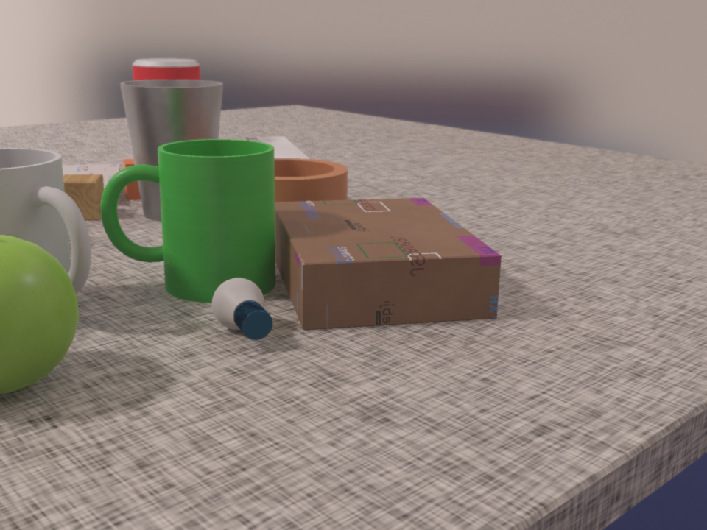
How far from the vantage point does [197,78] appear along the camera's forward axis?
819 millimetres

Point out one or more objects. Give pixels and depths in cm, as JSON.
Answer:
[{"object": "box", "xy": [382, 263], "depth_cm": 45.3}, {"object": "bulb", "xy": [242, 308], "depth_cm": 42.8}]

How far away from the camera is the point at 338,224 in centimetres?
52.8

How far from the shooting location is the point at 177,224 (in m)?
0.49

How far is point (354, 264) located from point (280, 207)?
0.14 m

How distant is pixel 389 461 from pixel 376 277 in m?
0.15

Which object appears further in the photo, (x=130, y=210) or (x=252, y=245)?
(x=130, y=210)

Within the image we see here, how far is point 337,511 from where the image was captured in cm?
29.0

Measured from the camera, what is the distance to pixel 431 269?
1.510 feet

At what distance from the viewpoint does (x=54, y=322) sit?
357mm

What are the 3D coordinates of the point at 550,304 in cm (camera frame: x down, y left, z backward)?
(2.4, -12.2, -50.4)

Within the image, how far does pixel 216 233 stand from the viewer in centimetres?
48.3

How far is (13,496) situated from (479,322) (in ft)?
0.88

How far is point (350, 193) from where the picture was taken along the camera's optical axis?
807 millimetres

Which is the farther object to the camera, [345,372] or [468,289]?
[468,289]

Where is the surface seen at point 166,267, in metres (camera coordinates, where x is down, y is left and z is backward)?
(0.002, 0.117, -0.508)

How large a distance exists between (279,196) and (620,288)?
0.846 ft

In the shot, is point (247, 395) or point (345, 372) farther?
point (345, 372)
